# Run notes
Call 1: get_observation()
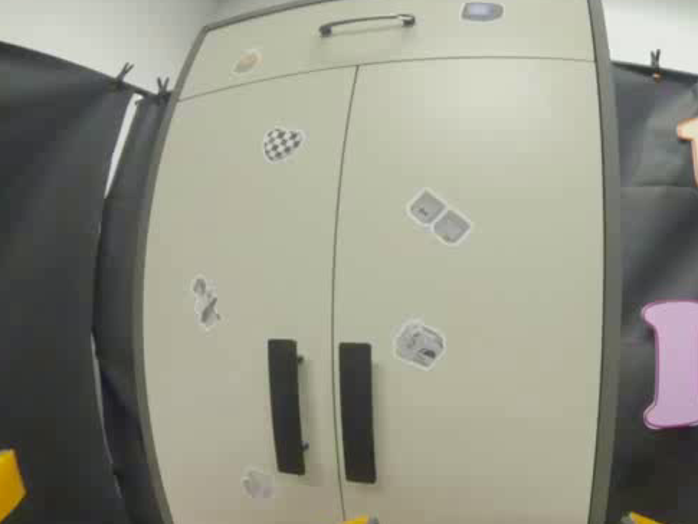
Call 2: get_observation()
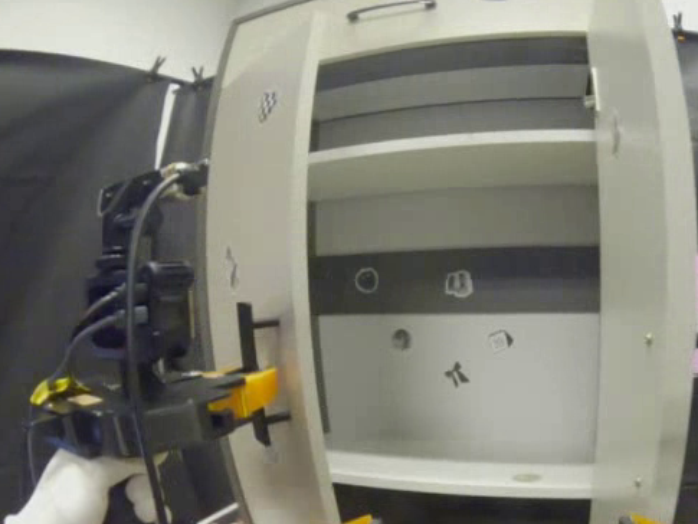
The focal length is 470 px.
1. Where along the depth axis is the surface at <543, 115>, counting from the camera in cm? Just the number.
64.3
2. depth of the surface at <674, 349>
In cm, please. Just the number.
16.0
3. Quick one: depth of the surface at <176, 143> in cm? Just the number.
110.6
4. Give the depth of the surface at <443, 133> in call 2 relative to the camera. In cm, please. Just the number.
70.7
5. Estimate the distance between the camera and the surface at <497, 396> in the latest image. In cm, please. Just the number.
69.4
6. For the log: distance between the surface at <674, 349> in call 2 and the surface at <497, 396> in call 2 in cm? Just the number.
57.9
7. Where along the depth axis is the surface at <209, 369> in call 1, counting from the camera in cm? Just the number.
44.1
